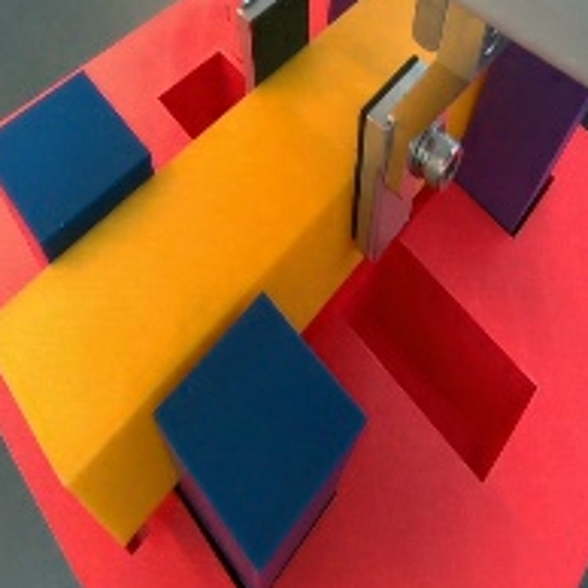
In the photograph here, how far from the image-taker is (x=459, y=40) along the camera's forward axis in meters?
0.097

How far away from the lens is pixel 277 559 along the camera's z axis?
9.7 cm

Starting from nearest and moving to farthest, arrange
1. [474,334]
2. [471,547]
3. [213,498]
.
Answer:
1. [213,498]
2. [471,547]
3. [474,334]

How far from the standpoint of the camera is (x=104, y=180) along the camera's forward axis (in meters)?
0.110

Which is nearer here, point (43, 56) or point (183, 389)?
point (183, 389)

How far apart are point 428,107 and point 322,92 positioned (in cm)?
3.8

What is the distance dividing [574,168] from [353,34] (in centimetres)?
11.3

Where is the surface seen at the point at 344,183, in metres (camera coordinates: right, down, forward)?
(0.013, -0.021, 0.119)

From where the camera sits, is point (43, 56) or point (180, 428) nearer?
point (180, 428)

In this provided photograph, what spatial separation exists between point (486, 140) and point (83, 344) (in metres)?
0.143

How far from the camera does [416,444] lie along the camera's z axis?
14.9 cm

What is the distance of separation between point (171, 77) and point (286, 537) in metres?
0.161

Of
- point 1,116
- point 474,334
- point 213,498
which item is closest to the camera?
point 213,498

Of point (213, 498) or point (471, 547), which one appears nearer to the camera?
point (213, 498)

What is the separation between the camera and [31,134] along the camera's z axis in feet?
0.373

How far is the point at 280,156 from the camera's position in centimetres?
12.3

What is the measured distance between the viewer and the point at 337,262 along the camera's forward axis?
0.138 metres

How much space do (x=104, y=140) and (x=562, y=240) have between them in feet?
0.542

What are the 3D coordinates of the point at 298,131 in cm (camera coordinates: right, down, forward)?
(0.1, -3.3, 12.7)

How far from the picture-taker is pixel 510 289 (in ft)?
0.564

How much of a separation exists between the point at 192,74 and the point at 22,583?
0.540ft

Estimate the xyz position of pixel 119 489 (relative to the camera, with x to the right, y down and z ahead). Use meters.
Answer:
(-0.037, 0.031, 0.101)

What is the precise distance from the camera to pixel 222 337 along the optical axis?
99mm
